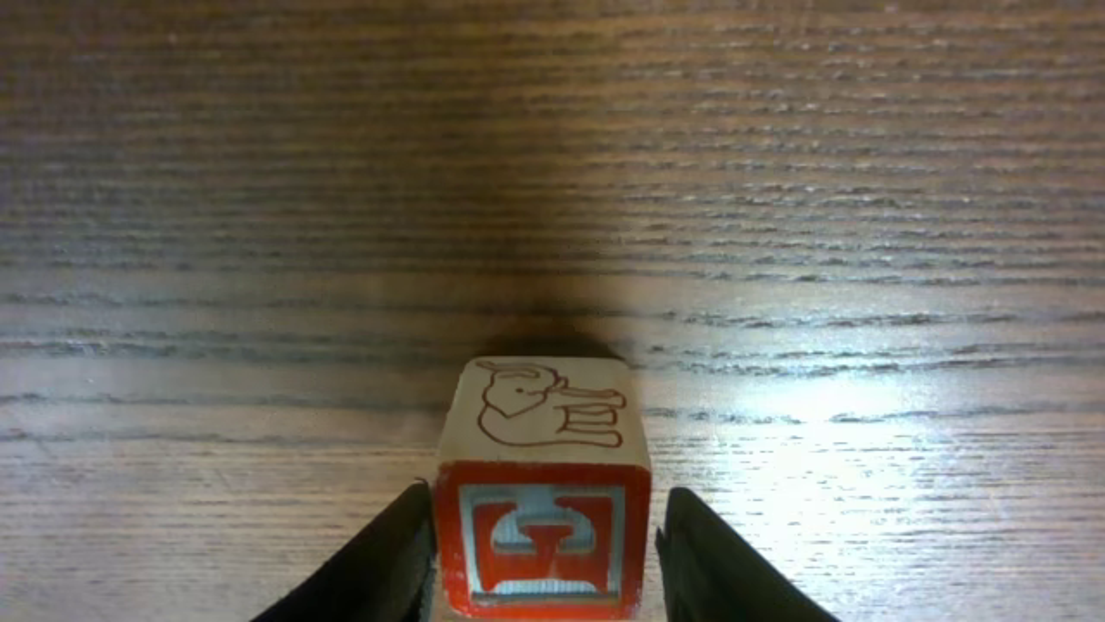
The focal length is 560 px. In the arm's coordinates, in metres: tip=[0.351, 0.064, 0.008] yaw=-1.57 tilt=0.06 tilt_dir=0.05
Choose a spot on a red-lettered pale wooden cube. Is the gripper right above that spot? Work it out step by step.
Red-lettered pale wooden cube: at (543, 486)
Going straight down, the gripper lands at: (546, 514)
Gap right in the picture: about 0.000 m
Gap up in the picture: about 0.015 m
Picture right, in the arm's axes = (cos(yaw), sin(yaw)) = (cos(-1.57), sin(-1.57)) = (0.001, -1.000)
Picture up, in the arm's axes = (-sin(yaw), cos(yaw)) = (1.000, 0.001)
Move = gap right * picture right + gap up * picture up = 0.000 * (0.001, -1.000) + 0.015 * (1.000, 0.001) = (0.015, 0.000) m
Goal = tip + move = (0.351, 0.064) + (0.015, 0.000) = (0.366, 0.064) m
Length of the move = sqrt(0.015^2 + 0.000^2) = 0.015 m
Lined up (within 0.02 m)? 0.015 < 0.02, so yes
